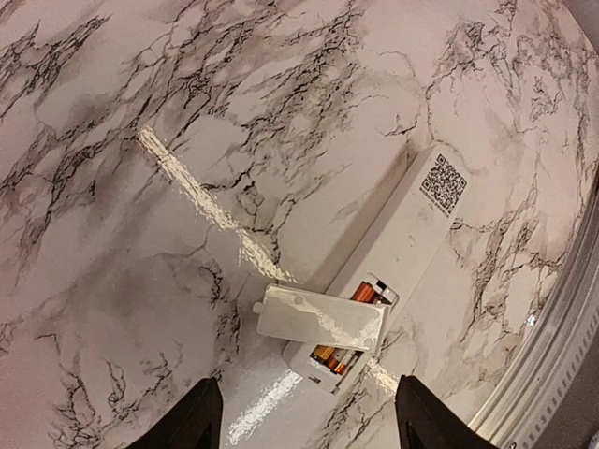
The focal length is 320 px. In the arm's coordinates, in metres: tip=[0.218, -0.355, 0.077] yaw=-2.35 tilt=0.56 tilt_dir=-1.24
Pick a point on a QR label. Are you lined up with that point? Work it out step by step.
QR label: at (444, 184)
Where the gripper would land: (274, 343)
Error right in the picture ≈ 0.094 m
Error up in the picture ≈ 0.083 m
Picture right, in the arm's axes = (cos(yaw), sin(yaw)) = (cos(-2.35), sin(-2.35)) = (-0.703, -0.711)
Picture up, in the arm's axes = (-sin(yaw), cos(yaw)) = (0.711, -0.703)
Move = error right × picture right + error up × picture up = 0.094 × (-0.703, -0.711) + 0.083 × (0.711, -0.703) = (-0.007, -0.125) m
Goal = tip + move = (0.218, -0.355) + (-0.007, -0.125) = (0.211, -0.480) m
Distance to move = √((-0.007)² + (-0.125)²) = 0.125 m
Lined up (within 0.02 m)? 0.125 ≥ 0.02, so no
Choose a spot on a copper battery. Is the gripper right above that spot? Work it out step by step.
Copper battery: at (365, 294)
Where the gripper would land: (274, 343)
Error right in the picture ≈ 0.043 m
Error up in the picture ≈ 0.026 m
Picture right, in the arm's axes = (cos(yaw), sin(yaw)) = (cos(-2.35), sin(-2.35)) = (-0.703, -0.711)
Picture up, in the arm's axes = (-sin(yaw), cos(yaw)) = (0.711, -0.703)
Move = error right × picture right + error up × picture up = 0.043 × (-0.703, -0.711) + 0.026 × (0.711, -0.703) = (-0.012, -0.049) m
Goal = tip + move = (0.218, -0.355) + (-0.012, -0.049) = (0.206, -0.404) m
Distance to move = √((-0.012)² + (-0.049)²) = 0.050 m
Lined up (within 0.02 m)? 0.050 ≥ 0.02, so no
